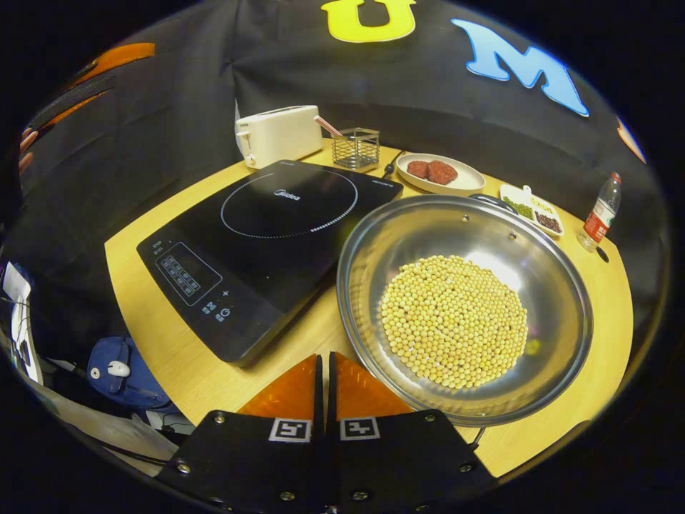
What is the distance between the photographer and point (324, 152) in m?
0.615

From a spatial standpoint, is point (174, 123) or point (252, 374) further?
point (174, 123)

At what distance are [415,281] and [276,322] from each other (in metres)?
0.154

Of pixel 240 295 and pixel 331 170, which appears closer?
pixel 240 295

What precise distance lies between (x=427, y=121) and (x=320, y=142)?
0.322 metres

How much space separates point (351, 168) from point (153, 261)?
1.426ft

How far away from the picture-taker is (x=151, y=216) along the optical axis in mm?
379

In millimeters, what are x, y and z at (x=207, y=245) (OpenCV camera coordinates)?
(-156, -16, 234)

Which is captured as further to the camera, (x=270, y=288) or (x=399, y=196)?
(x=399, y=196)

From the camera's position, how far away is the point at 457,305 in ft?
0.718

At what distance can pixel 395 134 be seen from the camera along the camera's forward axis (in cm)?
61.0

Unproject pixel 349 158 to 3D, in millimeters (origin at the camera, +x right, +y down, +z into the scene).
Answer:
(22, -260, 491)

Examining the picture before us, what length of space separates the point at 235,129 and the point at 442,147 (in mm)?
801

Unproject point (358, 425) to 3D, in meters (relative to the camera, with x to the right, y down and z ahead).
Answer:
(0.008, 0.071, 0.063)

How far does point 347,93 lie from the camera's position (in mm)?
558

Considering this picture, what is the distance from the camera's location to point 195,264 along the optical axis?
21.1 centimetres

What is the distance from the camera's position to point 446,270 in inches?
10.02

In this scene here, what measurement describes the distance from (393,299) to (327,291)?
74 mm

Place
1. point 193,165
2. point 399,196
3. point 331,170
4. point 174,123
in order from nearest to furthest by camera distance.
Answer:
point 399,196 < point 331,170 < point 174,123 < point 193,165

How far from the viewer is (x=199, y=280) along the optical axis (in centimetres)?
19.6

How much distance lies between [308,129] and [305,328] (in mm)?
567

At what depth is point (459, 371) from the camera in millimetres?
166

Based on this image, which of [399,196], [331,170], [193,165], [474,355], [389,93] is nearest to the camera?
[474,355]
